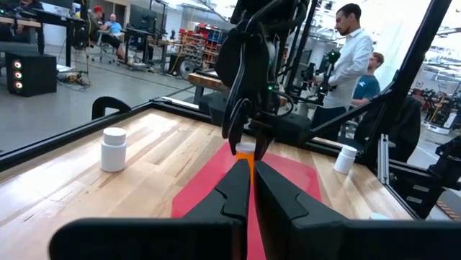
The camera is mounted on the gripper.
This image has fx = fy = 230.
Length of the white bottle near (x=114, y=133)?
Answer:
About 7.8 centimeters.
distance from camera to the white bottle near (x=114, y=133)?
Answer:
About 39.2 centimeters.
